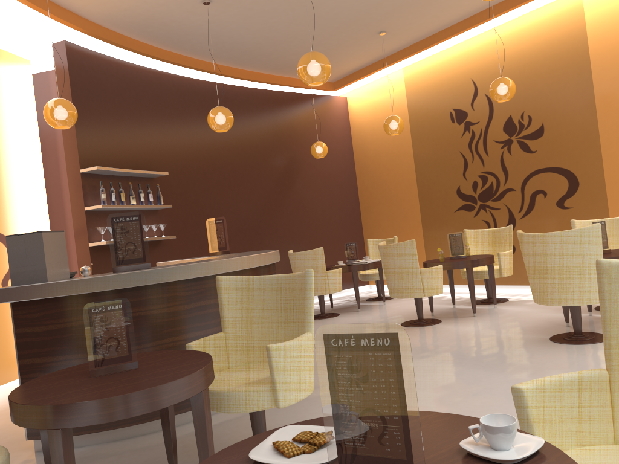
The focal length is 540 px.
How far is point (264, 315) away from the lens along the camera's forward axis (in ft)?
10.8

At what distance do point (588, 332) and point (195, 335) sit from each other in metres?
3.55

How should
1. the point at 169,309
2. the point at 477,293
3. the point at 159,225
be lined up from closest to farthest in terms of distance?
the point at 169,309 < the point at 159,225 < the point at 477,293

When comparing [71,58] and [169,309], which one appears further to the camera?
[71,58]

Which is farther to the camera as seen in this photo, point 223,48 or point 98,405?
point 223,48

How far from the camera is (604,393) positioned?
1.65 meters

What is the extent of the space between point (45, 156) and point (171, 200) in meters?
1.74

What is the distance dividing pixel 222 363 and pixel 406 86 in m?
7.21

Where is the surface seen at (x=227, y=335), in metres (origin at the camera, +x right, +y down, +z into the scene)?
(-0.50, 0.63, 3.26)

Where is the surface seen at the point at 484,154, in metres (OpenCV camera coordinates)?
(2.65, -1.18, 8.11)

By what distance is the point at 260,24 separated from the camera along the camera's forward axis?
6.98 m

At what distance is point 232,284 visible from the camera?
3.33 metres

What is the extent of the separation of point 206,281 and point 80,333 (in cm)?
89

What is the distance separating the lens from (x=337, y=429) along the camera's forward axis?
3.64 ft

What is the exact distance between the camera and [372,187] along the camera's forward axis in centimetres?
1014

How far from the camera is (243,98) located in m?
8.94

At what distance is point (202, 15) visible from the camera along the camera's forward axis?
21.3 ft

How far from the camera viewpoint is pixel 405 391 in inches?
40.6

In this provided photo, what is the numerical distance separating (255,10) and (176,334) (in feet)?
14.6

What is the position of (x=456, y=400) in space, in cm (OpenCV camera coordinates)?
(97, 111, 355)

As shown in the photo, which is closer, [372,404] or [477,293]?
[372,404]

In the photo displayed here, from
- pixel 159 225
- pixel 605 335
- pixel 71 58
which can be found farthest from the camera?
pixel 159 225

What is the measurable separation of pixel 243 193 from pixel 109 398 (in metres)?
6.84
